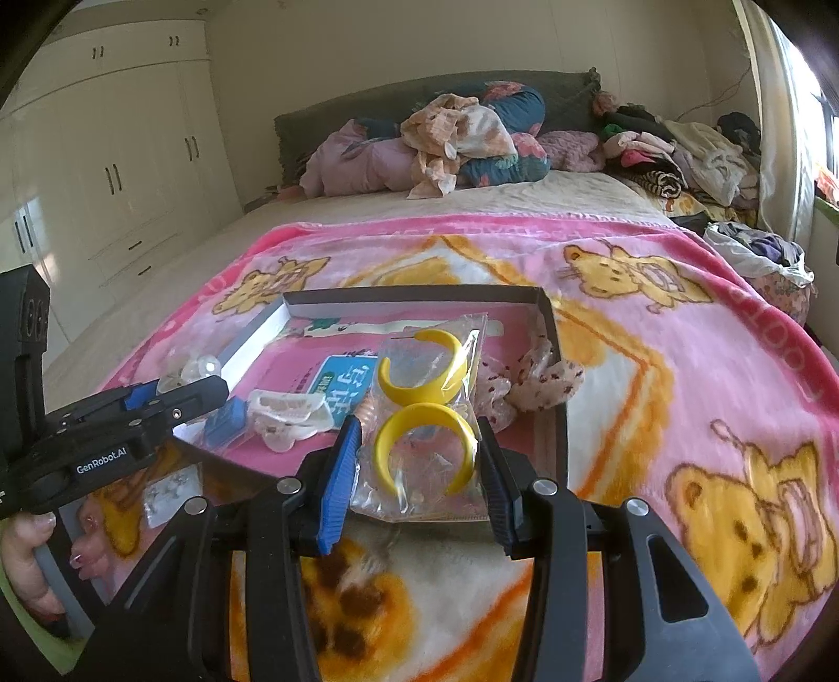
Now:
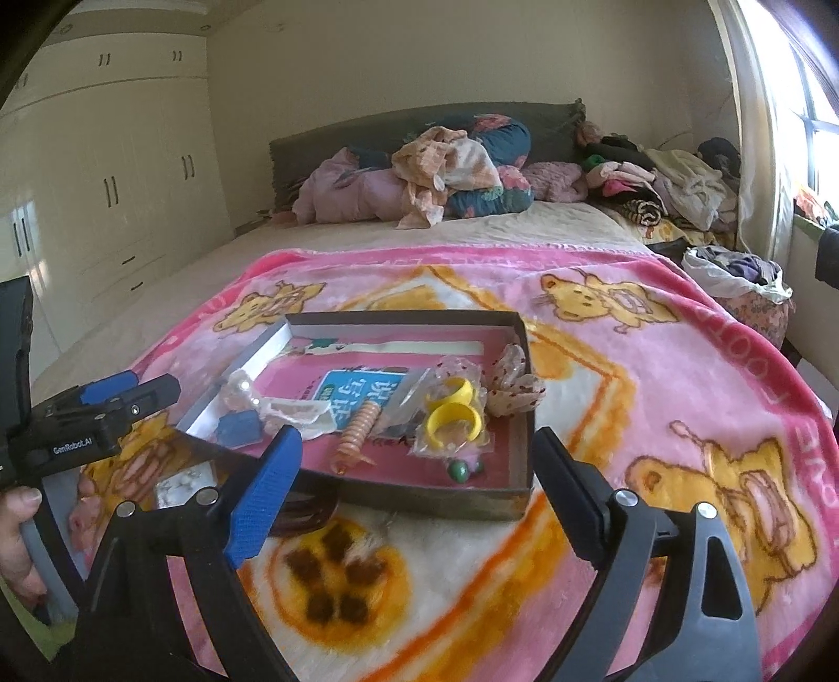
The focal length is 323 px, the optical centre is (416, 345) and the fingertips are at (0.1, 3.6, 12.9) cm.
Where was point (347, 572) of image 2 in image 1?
[342, 601]
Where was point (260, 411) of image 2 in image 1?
[248, 406]
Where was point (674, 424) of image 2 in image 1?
[715, 423]
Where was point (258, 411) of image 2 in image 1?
[246, 407]
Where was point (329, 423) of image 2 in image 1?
[325, 420]
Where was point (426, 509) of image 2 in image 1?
[435, 528]
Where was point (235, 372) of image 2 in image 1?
[229, 359]
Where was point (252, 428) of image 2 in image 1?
[237, 427]
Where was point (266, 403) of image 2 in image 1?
[255, 397]
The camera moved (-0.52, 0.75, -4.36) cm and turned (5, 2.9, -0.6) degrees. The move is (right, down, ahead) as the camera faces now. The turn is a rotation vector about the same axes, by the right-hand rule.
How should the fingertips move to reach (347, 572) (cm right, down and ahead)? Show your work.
In image 1: (342, 601)
Lens distortion: too large to triangulate
Depth ≈ 15.8 cm
Right of the camera ≈ -4.2 cm
Down from the camera ≈ 13.9 cm
From the fingertips = (right, down, depth) - fingertips = (-4.2, 13.9, 15.8) - (0.1, 3.6, 12.9) = (-4.3, 10.3, 2.9) cm
Between the fingers? no
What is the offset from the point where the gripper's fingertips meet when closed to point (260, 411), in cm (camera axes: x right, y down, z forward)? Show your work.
In image 1: (248, 406)
Lens distortion: large, but it has little effect on this depth
Corrected for the turn = (248, 406) rotated by (-5, -2.9, 0.6) degrees = (222, 436)
Shift in x = 222 - 260 = -38 px
Pixels from centre = 222 - 416 = -194 px
Depth = (focal length × move right - pixels from centre × move ahead) / shift = (323 × (-0.52) - (-194) × (-4.36)) / (-38) = (-167.96 - 845.84) / (-38) = -1013.8 / (-38) = 26.7 cm
Right of the camera ≈ -14.3 cm
Down from the camera ≈ 6.0 cm
From the fingertips = (right, down, depth) - fingertips = (-14.3, 6.0, 26.7) - (0.1, 3.6, 12.9) = (-14.4, 2.4, 13.8) cm
Between the fingers? no
